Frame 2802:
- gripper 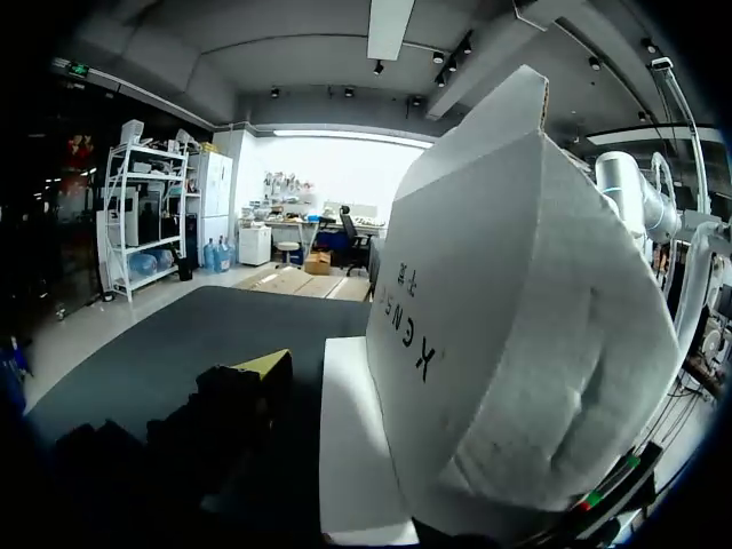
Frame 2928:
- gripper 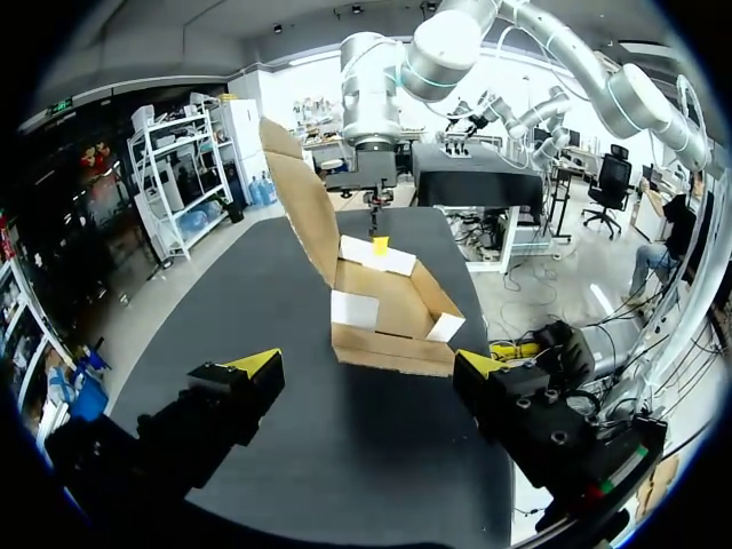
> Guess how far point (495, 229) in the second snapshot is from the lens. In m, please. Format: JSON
{"estimate_m": 1.77}
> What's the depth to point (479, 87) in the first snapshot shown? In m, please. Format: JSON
{"estimate_m": 2.80}
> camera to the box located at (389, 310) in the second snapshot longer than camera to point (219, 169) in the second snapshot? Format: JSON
{"estimate": false}
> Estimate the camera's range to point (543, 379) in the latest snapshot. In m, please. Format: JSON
{"estimate_m": 0.06}
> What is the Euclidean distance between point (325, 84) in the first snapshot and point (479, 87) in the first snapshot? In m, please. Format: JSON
{"estimate_m": 2.74}
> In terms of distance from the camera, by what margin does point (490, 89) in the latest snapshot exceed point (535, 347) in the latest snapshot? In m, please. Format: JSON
{"estimate_m": 0.60}
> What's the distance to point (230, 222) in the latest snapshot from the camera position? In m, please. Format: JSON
{"estimate_m": 3.27}
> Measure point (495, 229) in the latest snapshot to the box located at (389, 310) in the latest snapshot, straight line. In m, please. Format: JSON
{"estimate_m": 1.82}
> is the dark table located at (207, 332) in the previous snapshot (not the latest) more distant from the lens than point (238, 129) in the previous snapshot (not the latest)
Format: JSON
{"estimate": false}
